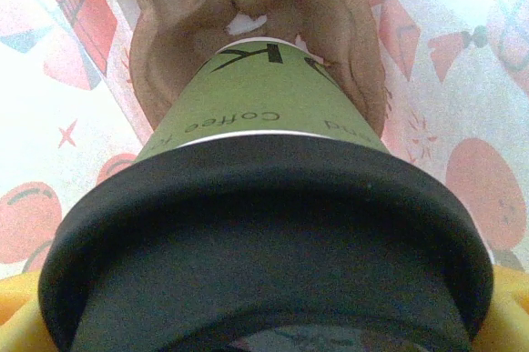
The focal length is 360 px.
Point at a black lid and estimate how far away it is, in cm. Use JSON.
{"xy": [218, 242], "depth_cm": 5.0}
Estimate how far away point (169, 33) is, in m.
0.147
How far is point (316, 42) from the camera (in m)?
0.153
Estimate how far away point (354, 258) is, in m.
0.050
